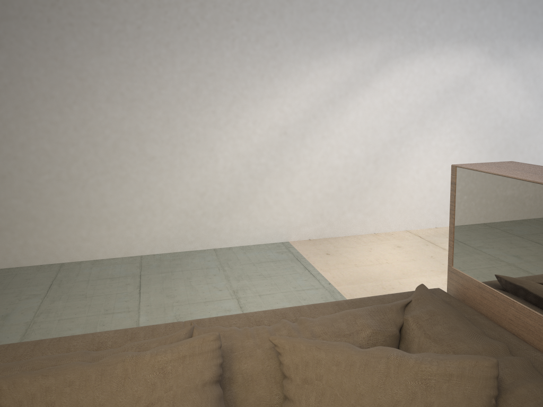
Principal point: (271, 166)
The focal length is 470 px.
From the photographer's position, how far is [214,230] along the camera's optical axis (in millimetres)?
3908

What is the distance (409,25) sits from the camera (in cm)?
411

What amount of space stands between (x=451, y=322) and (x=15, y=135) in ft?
10.9

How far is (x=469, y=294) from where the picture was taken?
1.40 meters

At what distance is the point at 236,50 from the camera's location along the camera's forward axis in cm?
376

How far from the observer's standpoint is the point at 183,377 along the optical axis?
940mm

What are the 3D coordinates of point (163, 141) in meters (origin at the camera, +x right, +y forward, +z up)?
(-0.85, 3.71, 0.20)

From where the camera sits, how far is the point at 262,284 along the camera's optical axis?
3138mm

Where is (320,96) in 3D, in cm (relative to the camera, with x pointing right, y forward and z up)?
(42, 399, 60)

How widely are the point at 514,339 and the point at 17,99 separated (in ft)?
11.3

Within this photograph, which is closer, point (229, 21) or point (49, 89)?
point (49, 89)

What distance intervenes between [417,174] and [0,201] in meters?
3.46

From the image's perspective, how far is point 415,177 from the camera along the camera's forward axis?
432cm

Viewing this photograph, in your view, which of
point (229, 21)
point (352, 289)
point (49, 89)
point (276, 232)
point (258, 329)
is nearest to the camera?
point (258, 329)

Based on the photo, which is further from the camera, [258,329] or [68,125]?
[68,125]

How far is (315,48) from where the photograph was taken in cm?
392

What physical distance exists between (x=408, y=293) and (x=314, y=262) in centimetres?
216

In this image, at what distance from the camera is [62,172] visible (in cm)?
355

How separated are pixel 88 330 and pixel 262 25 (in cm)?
255

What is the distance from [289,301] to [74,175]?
192 cm

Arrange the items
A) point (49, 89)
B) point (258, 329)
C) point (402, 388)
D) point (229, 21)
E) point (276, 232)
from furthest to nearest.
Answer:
point (276, 232) → point (229, 21) → point (49, 89) → point (258, 329) → point (402, 388)

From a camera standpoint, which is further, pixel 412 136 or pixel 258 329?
pixel 412 136

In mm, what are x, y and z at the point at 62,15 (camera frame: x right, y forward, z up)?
(-1520, 3415, 1105)
